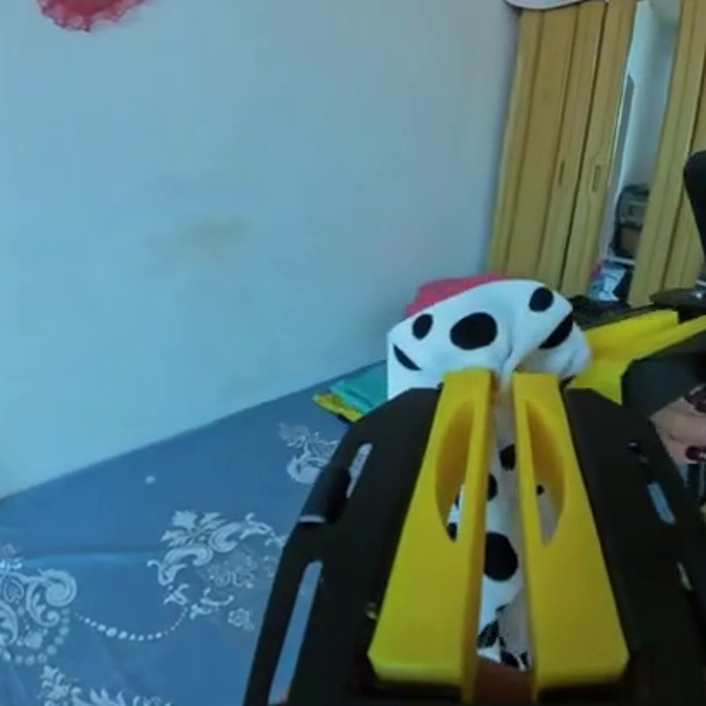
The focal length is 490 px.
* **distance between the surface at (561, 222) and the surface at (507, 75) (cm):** 78
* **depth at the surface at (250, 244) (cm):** 153
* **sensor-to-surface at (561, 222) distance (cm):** 192
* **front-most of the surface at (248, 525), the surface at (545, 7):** surface at (248, 525)
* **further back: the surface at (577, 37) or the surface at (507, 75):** surface at (507, 75)
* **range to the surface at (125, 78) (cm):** 113
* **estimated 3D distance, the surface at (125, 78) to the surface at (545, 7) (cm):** 169
